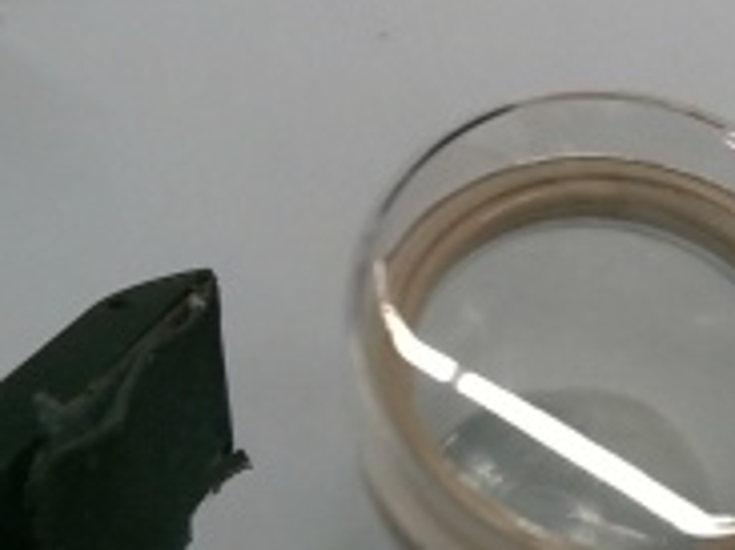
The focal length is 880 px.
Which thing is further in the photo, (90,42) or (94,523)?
(90,42)

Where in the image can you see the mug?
[512, 174]

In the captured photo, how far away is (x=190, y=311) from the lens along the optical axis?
0.089 metres

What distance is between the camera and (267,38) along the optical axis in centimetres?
31.4

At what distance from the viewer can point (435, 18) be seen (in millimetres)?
315

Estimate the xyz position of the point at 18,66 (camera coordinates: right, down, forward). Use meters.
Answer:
(-0.115, -0.070, 0.315)

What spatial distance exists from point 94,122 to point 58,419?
24.2 centimetres

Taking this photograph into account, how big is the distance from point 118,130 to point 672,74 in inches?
7.26

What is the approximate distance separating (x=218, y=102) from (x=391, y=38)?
6.4 centimetres

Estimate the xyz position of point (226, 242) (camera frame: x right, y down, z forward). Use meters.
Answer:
(-0.039, -0.009, 0.265)

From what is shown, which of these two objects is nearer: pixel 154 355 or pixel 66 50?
pixel 154 355

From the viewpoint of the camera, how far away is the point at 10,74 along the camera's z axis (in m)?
0.314

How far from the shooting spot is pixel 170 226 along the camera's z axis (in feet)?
0.886

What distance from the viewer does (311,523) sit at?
21.5 cm

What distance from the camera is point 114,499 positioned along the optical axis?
76mm

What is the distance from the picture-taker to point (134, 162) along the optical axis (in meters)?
0.286

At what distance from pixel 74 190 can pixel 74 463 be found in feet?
0.735
